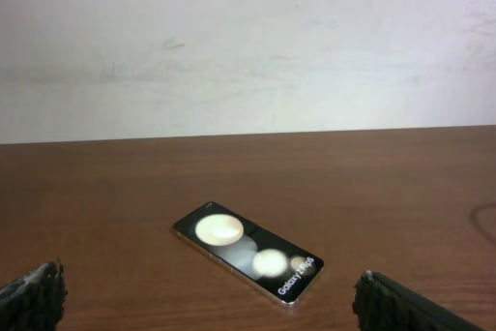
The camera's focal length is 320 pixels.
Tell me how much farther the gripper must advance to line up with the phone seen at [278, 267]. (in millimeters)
176 millimeters
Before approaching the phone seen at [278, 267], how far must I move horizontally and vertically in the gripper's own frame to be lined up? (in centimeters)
right: 6 centimeters and down: 15 centimeters
